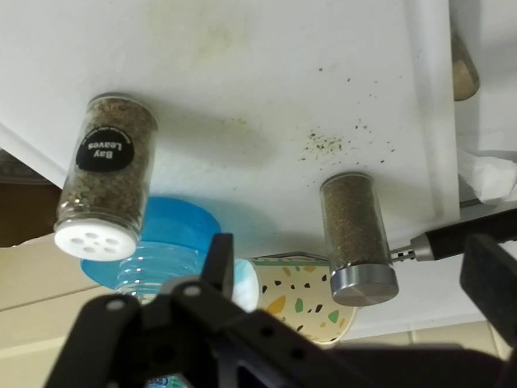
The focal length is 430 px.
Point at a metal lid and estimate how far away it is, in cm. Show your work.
Pixel: (364, 285)
Edges: (331, 290), (397, 279)
Size in pixels = sqrt((397 - 331)^2 + (290 - 279)^2) = 67 px
Physical size: about 4.3 cm
Distance from the camera = focal length * physical size / size in pixels = 430 * 4.3 / 67 = 27.6 cm
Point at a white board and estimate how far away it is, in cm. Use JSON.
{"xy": [252, 67], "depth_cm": 23.5}
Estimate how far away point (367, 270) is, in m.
0.276
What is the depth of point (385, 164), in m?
0.314
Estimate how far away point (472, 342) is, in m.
0.449
